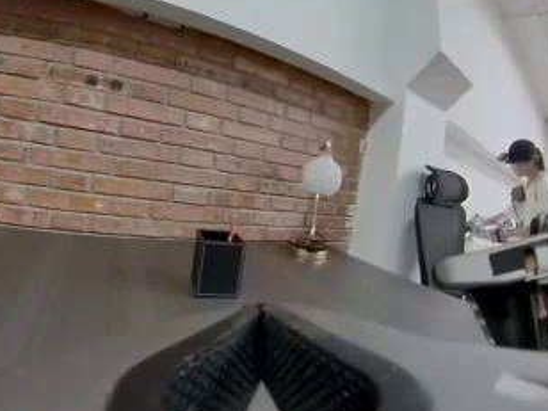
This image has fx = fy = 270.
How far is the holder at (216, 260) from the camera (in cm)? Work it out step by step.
Physical size ≈ 10.0 cm
Edge pixels: (192, 261), (243, 267)
Apparent size = √((243 - 192)² + (267 - 261)²) = 51 px
Depth = focal length · physical size / apparent size = 270 · 10.0 / 51 = 52.9 cm
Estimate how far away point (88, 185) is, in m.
0.69
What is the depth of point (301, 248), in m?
0.87
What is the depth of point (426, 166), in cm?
106.3
